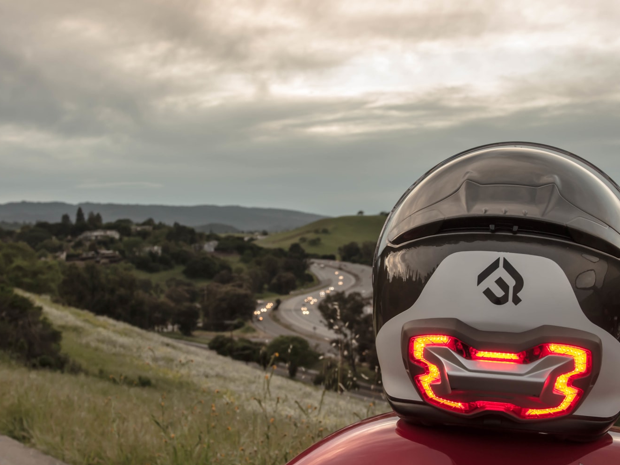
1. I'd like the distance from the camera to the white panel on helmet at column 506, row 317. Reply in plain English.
In this image, the depth of the white panel on helmet at column 506, row 317 is roughly 71.4 cm.
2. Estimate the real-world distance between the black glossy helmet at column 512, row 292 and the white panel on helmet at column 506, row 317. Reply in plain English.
The segment joining the black glossy helmet at column 512, row 292 and the white panel on helmet at column 506, row 317 has a length of 2.4 cm.
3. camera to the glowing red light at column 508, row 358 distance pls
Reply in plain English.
The glowing red light at column 508, row 358 lies at roughly 70.7 cm from the camera.
